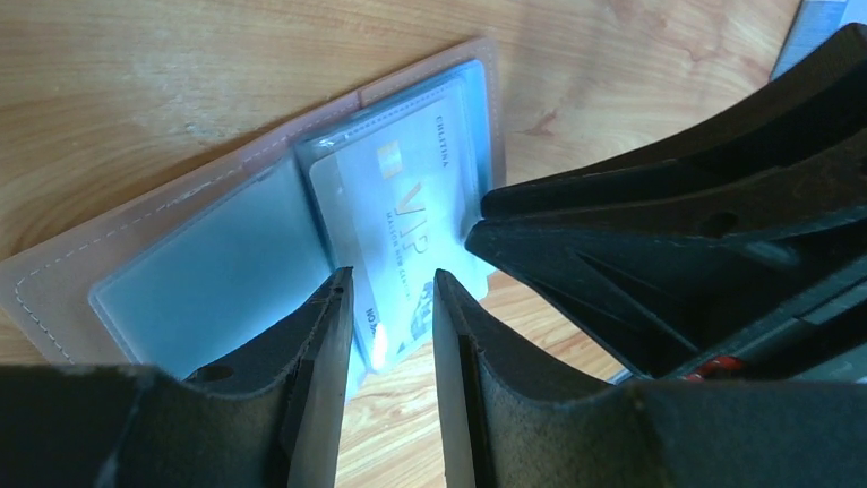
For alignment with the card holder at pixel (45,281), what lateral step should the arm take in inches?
3.1 inches to the left
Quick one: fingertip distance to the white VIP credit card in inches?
Around 1.2 inches
